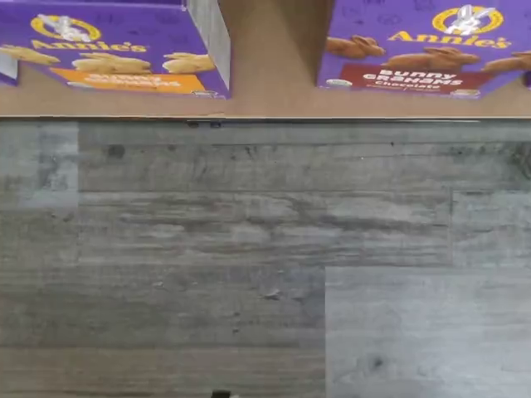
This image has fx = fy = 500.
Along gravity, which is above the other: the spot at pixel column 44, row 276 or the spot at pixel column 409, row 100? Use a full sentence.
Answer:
The one that's higher is the spot at pixel column 409, row 100.
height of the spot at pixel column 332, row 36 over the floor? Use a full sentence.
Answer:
The spot at pixel column 332, row 36 is 20.3 cm above the floor.
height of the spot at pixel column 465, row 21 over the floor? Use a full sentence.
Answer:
The spot at pixel column 465, row 21 is 24.0 cm above the floor.
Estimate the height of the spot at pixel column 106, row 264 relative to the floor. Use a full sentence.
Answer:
Relative to the floor, the height of the spot at pixel column 106, row 264 is 0.0 cm.
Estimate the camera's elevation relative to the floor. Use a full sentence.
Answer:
The lens's height over the floor is 50.1 cm.
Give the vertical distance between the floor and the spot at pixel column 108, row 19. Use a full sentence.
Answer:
Measured up from the floor, the spot at pixel column 108, row 19 is at 25.5 cm.
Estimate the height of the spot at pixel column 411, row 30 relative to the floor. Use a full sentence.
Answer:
Measured up from the floor, the spot at pixel column 411, row 30 is at 22.4 cm.
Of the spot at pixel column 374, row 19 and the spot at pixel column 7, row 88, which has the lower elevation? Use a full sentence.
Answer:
Of the spot at pixel column 374, row 19 and the spot at pixel column 7, row 88, the spot at pixel column 7, row 88 is lower.
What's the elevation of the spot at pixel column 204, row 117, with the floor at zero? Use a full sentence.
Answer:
Relative to the floor, the height of the spot at pixel column 204, row 117 is 6.6 cm.
